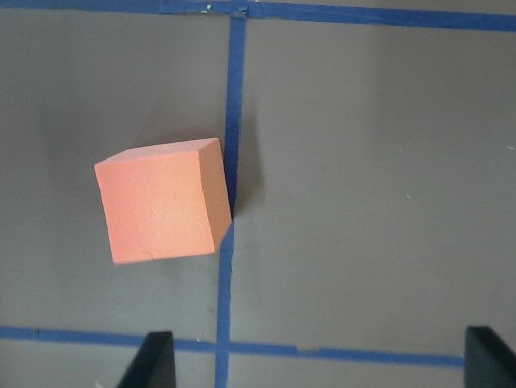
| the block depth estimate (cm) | 26.3 |
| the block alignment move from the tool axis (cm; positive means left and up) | [7.8, 3.4] |
